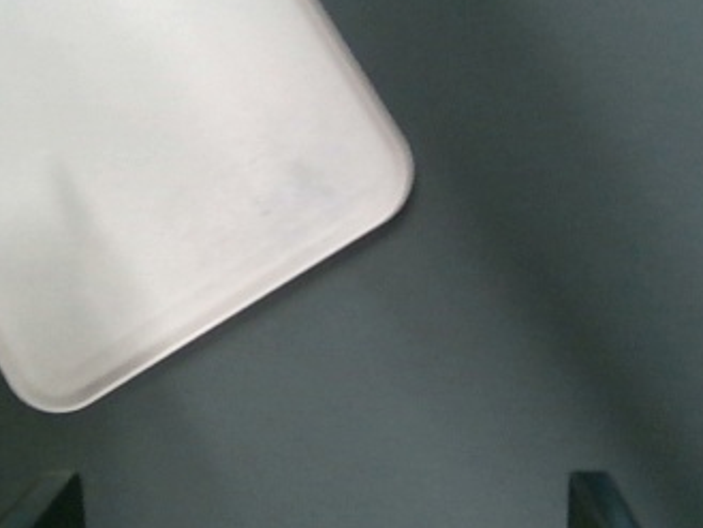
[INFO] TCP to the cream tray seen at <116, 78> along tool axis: 13.8 in.
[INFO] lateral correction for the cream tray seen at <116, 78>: Left.
